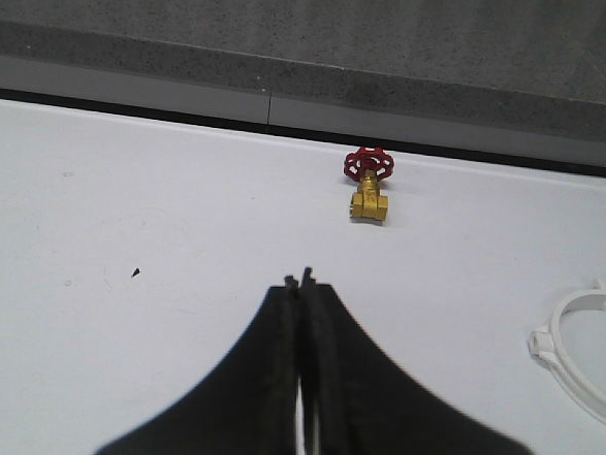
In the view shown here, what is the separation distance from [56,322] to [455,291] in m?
0.323

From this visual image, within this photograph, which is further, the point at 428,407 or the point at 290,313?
the point at 290,313

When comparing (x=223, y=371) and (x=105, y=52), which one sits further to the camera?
(x=105, y=52)

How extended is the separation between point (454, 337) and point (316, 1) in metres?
0.478

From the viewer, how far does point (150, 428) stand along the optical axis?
6.5cm

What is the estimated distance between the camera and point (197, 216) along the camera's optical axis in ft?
1.572

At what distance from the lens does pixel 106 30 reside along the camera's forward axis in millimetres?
525

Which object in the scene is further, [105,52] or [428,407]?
[105,52]

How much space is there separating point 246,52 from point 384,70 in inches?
5.84

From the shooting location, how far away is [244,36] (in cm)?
55.4

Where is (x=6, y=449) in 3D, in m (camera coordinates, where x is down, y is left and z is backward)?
(0.134, 0.179, -0.312)

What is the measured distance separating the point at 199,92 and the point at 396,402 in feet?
1.763

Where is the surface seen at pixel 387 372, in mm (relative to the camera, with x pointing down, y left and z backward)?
(23, -13, -82)

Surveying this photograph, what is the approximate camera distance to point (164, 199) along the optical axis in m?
0.490

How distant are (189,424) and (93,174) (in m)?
0.488

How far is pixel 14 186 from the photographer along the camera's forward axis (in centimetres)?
48.0

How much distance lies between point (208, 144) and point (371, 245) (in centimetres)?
22.1

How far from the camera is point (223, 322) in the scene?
39.7 centimetres

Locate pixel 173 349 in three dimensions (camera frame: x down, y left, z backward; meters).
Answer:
(0.089, 0.094, -0.375)

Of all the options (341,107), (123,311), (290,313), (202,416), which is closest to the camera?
(202,416)

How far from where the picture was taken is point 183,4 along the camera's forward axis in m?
0.602

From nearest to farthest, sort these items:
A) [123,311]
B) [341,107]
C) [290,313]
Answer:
1. [290,313]
2. [123,311]
3. [341,107]

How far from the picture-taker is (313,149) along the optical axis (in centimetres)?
58.4
